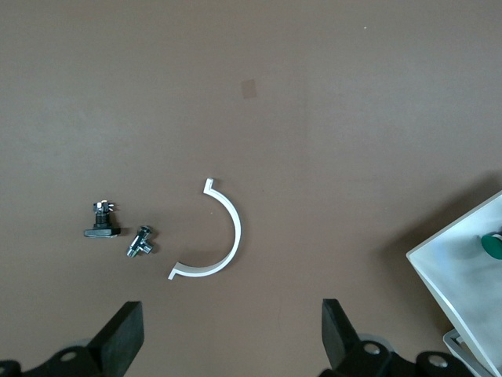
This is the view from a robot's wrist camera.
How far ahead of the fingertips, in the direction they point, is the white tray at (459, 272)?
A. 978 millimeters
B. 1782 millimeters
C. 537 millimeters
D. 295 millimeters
D. 295 millimeters
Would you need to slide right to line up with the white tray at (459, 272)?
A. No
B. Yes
B. Yes
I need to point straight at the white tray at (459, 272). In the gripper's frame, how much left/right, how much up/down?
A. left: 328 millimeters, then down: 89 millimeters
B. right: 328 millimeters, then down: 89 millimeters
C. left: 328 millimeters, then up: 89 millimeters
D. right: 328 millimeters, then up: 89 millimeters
B. right: 328 millimeters, then down: 89 millimeters
